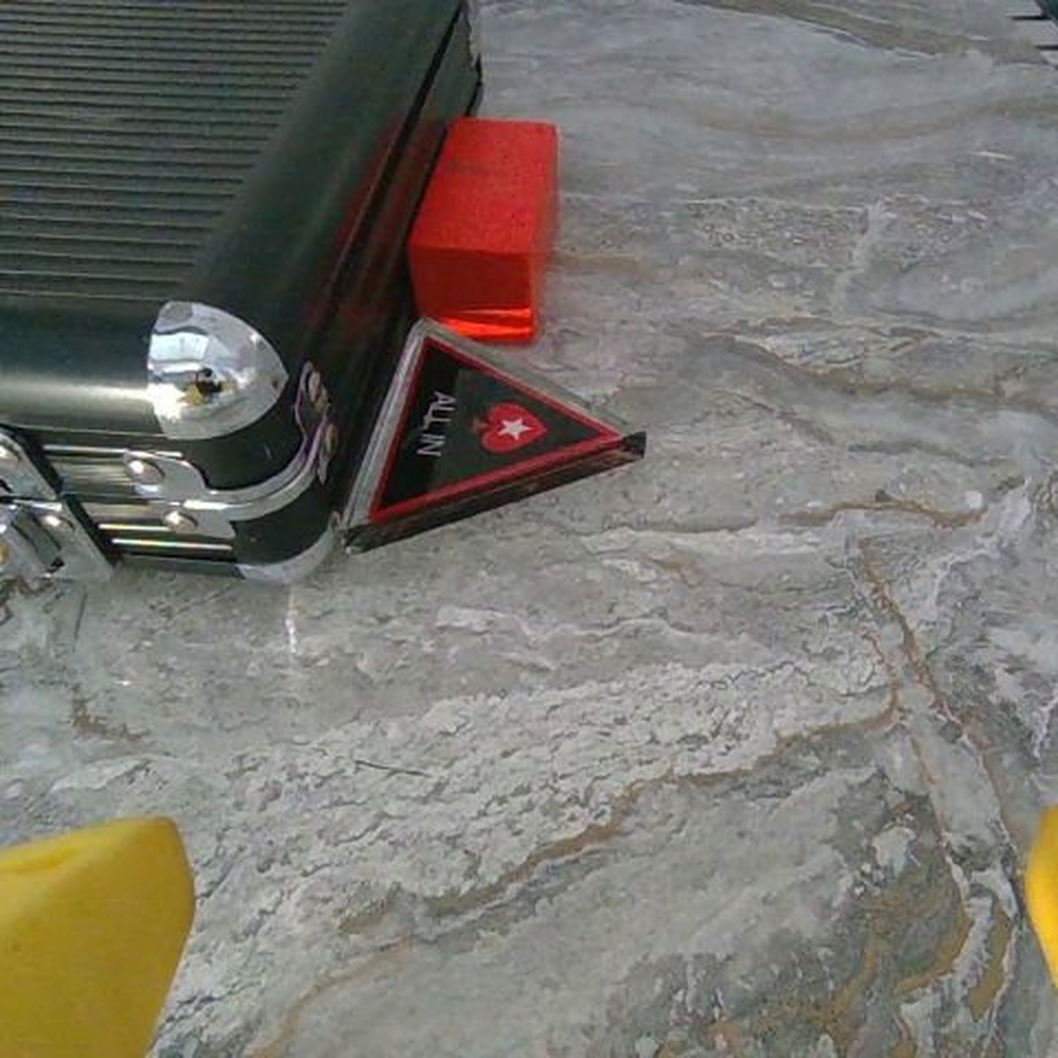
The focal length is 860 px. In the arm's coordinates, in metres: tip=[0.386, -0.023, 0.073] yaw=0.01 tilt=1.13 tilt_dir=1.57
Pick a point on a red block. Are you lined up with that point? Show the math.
Red block: at (486, 221)
Where the gripper would land if lowered vertically: (607, 976)
Offset right in the picture ≈ -0.027 m
Offset up in the picture ≈ 0.161 m
Picture right, in the arm's axes = (cos(yaw), sin(yaw)) = (cos(0.01), sin(0.01)) = (1.000, 0.010)
Picture up, in the arm's axes = (-sin(yaw), cos(yaw)) = (-0.010, 1.000)
Move = offset right · picture right + offset up · picture up = -0.027 · (1.000, 0.010) + 0.161 · (-0.010, 1.000) = (-0.029, 0.161) m
New position = tip + move = (0.386, -0.023) + (-0.029, 0.161) = (0.357, 0.138) m
Length of the move = √((-0.029)² + 0.161²) = 0.164 m
Lined up (within 0.02 m)? 0.164 ≥ 0.02, so no
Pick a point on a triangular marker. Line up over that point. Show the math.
Triangular marker: at (479, 441)
Where the gripper would land if lowered vertically: (607, 976)
Offset right in the picture ≈ -0.027 m
Offset up in the picture ≈ 0.108 m
Picture right, in the arm's axes = (cos(yaw), sin(yaw)) = (cos(0.01), sin(0.01)) = (1.000, 0.010)
Picture up, in the arm's axes = (-sin(yaw), cos(yaw)) = (-0.010, 1.000)
Move = offset right · picture right + offset up · picture up = -0.027 · (1.000, 0.010) + 0.108 · (-0.010, 1.000) = (-0.028, 0.108) m
New position = tip + move = (0.386, -0.023) + (-0.028, 0.108) = (0.358, 0.085) m
Length of the move = √((-0.028)² + 0.108²) = 0.112 m
Lined up before the move (within 0.02 m)? 0.112 ≥ 0.02, so no
